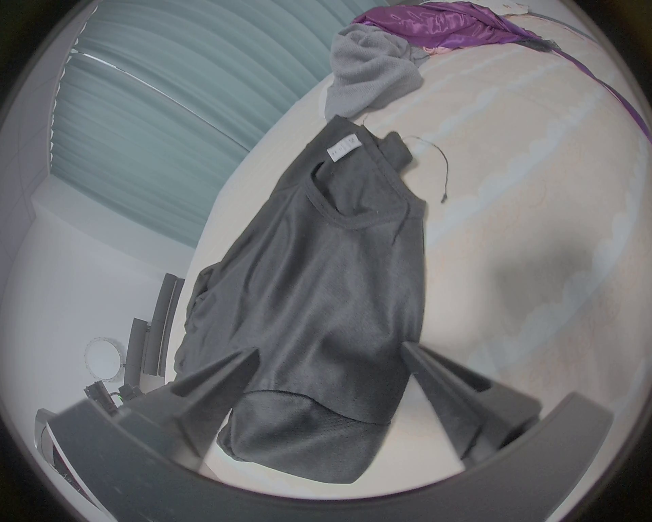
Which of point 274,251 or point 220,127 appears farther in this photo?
point 220,127

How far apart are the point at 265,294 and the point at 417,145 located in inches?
7.77

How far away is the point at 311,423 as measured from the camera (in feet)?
0.277

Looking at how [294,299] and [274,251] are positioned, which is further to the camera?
[274,251]

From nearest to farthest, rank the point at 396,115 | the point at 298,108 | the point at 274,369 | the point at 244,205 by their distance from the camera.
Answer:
the point at 274,369, the point at 396,115, the point at 244,205, the point at 298,108

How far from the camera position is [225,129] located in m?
1.081

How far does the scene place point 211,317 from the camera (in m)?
0.237

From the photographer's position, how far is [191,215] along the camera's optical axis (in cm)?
168.7

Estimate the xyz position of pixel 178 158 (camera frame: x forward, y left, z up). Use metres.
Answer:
(1.149, 1.321, 0.925)

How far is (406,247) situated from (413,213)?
24 millimetres

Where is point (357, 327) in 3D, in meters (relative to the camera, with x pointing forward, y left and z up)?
(0.105, -0.020, -0.041)

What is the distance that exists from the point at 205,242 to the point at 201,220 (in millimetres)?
1521

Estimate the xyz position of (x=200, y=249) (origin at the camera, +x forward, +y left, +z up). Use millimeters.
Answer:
(715, 583, 54)

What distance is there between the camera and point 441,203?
10.0 cm

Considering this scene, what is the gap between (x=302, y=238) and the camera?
0.152 meters

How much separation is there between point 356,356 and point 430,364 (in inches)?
1.72

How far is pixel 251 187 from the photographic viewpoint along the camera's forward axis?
457 mm

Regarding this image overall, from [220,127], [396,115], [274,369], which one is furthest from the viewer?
[220,127]

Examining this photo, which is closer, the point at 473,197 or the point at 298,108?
the point at 473,197

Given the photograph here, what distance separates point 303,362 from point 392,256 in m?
0.093

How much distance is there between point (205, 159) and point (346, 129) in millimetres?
1691

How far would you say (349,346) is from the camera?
4.01 inches

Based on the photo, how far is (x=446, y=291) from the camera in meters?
0.082
